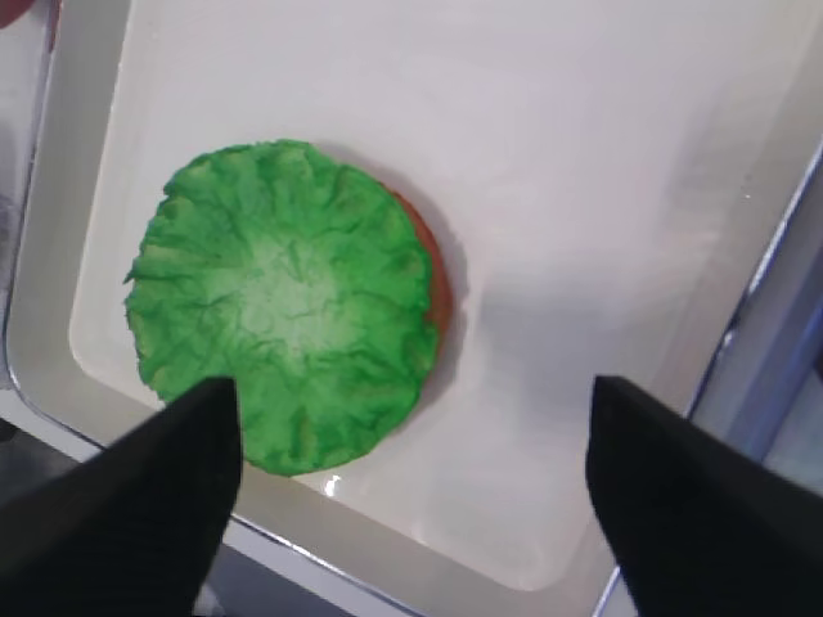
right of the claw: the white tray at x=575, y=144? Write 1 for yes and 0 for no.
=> 1
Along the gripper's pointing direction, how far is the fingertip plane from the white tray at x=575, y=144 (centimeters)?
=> 10.1 centimeters
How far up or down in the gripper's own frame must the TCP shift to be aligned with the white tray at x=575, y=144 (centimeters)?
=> 3.7 centimeters up
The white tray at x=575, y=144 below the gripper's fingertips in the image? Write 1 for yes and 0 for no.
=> 0
